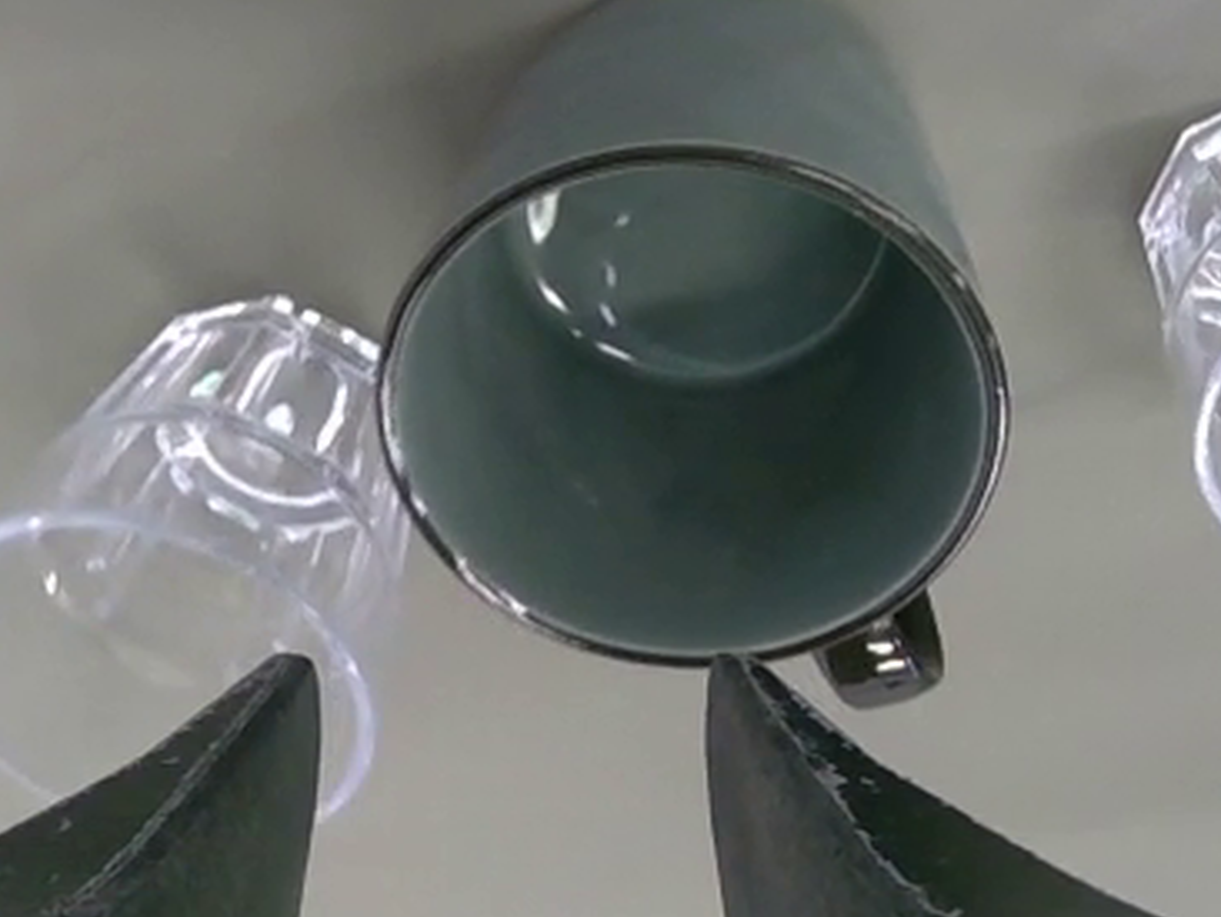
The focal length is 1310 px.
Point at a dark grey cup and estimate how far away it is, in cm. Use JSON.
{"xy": [695, 398], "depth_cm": 26.4}
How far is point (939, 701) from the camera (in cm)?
33.1
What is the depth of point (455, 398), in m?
0.216
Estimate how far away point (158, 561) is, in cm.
26.8
